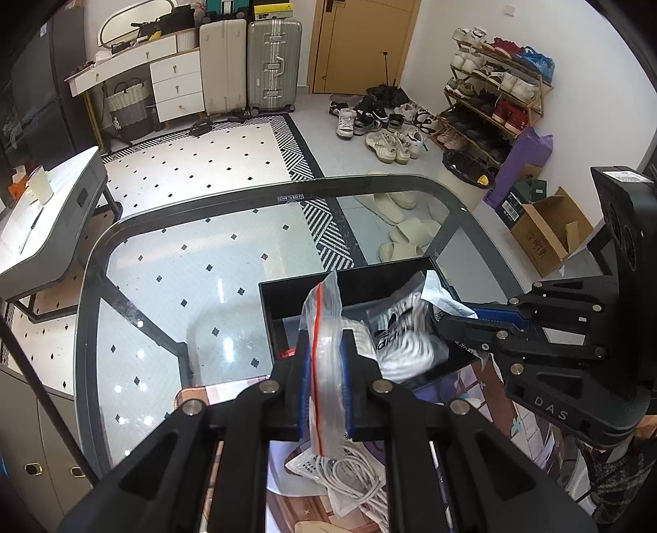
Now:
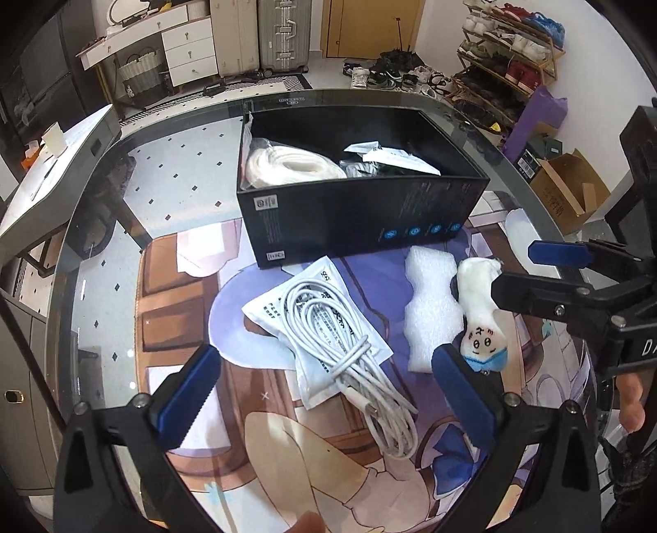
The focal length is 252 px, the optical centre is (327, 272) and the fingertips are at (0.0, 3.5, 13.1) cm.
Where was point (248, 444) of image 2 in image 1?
out of view
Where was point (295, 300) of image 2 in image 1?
[328, 461]
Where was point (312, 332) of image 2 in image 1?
[340, 479]
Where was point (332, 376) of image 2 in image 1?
[357, 505]
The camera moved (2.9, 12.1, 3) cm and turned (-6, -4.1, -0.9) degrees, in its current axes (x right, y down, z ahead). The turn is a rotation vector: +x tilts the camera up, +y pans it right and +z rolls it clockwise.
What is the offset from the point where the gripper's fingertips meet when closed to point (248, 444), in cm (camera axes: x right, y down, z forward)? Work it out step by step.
In image 1: out of view, so can't triangulate
Depth ≈ 12.4 cm
Right of the camera ≈ -4.9 cm
Down from the camera ≈ 10.7 cm
From the fingertips = (right, down, depth) − fingertips = (-4.9, 10.7, 12.4) − (0.0, 3.5, 13.1) = (-4.9, 7.2, -0.7) cm
Is that point where the fingertips would close? no
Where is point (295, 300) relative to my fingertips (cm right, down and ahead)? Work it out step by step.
In image 1: (328, 461)
Lens distortion: too large to triangulate
Depth ≈ 14.9 cm
Right of the camera = (x − centre x) × depth ÷ focal length = (295 − 327) × 14.9 ÷ 252 = -1.9 cm
Down from the camera = (y − centre y) × depth ÷ focal length = (300 − 272) × 14.9 ÷ 252 = 1.7 cm
From the fingertips = (right, down, depth) − fingertips = (-1.9, 1.7, 14.9) − (0.0, 3.5, 13.1) = (-1.9, -1.8, 1.8) cm
Is that point where the fingertips would close? no
